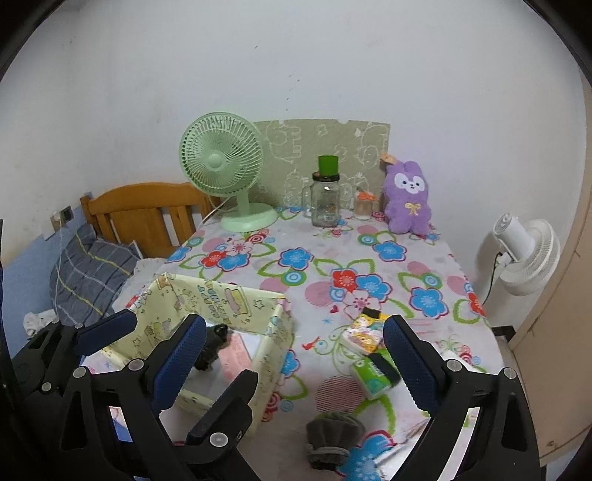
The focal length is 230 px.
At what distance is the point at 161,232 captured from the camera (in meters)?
0.869

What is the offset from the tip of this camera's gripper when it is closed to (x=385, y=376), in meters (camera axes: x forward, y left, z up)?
(0.103, -0.110, -0.112)

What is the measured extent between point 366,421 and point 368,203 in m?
0.541

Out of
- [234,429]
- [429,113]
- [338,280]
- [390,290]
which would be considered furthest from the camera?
[429,113]

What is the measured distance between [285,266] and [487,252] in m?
0.824

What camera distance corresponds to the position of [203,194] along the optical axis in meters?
0.723

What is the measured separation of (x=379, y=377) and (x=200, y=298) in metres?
0.260

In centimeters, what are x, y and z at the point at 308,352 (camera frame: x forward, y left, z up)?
(29.9, -1.9, -13.9)

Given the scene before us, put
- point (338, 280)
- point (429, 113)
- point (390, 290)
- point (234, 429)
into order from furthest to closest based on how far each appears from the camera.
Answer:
point (429, 113) → point (338, 280) → point (390, 290) → point (234, 429)

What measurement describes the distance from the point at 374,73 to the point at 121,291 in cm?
114.2

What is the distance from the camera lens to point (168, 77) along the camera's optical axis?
528mm

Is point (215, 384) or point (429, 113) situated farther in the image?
point (429, 113)

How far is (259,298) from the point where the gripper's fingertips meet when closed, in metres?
0.148

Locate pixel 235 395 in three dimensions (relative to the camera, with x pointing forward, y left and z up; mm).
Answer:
(86, 27, -64)

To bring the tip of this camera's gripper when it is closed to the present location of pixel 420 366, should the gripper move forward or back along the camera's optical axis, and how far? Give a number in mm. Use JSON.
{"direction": "back", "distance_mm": 58}

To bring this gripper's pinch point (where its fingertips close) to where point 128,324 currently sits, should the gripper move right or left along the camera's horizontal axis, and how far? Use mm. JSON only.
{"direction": "left", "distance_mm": 124}

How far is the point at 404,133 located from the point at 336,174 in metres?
0.267

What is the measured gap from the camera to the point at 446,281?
398 millimetres

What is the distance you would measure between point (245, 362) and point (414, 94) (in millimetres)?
754

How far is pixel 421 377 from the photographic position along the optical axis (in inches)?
2.71

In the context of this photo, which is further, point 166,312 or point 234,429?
point 166,312

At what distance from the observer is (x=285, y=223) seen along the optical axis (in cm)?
63.7

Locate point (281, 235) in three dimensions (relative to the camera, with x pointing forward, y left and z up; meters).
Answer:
(0.582, 0.034, 0.046)

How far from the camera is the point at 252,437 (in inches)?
7.72

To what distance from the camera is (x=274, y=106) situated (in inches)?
22.58

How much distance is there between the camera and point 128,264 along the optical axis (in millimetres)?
804

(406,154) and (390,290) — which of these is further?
(406,154)
